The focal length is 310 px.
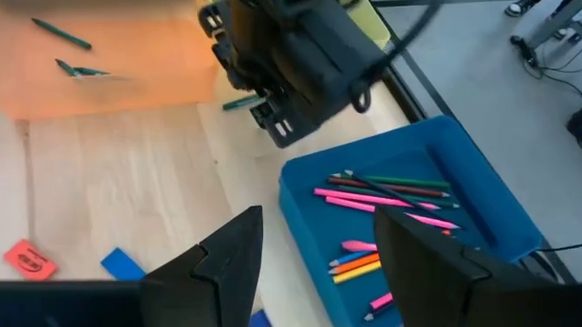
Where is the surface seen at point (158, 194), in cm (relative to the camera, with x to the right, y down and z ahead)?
(-14.7, 3.5, 34.1)

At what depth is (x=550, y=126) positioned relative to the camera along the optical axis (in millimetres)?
1908

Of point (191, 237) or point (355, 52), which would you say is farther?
point (191, 237)

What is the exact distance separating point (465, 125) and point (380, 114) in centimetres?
153.9

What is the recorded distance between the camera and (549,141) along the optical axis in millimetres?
1843

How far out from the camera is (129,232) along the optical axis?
31.6 centimetres

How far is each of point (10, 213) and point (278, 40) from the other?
312mm

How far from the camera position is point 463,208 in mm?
414

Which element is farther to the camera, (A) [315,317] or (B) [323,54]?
(A) [315,317]

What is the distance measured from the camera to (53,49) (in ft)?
1.319

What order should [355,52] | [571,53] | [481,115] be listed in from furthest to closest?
[571,53]
[481,115]
[355,52]

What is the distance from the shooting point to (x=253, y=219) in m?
0.091

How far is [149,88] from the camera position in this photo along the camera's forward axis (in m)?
0.361

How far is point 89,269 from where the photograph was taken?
0.292 meters

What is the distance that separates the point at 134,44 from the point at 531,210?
1858mm

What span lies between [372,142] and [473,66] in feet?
6.877

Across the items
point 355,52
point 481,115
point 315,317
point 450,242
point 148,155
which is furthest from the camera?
point 481,115

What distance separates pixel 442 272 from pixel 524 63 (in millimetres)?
2771

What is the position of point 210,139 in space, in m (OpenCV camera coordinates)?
(-0.102, -0.031, 0.389)

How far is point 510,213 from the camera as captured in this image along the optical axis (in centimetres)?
36.4

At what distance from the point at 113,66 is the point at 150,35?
0.078 meters

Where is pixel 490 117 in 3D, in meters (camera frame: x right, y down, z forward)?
(1.179, -0.275, 1.829)

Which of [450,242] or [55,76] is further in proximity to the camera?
[55,76]
